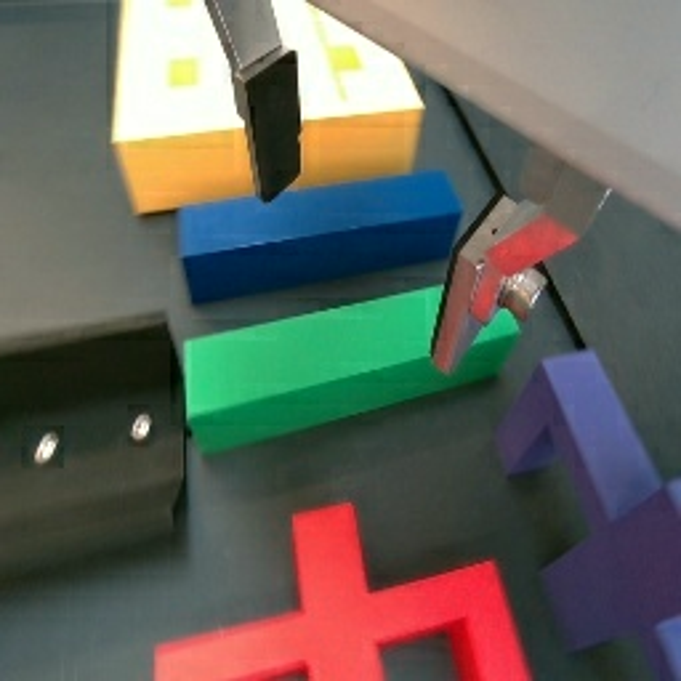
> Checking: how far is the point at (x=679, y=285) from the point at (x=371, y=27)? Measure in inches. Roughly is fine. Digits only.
11
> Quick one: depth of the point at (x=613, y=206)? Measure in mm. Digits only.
293
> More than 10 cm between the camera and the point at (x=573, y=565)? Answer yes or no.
Yes.
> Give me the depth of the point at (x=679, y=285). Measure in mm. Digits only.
257
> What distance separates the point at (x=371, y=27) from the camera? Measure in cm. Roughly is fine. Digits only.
7
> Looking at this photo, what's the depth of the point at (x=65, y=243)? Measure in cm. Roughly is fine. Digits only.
31
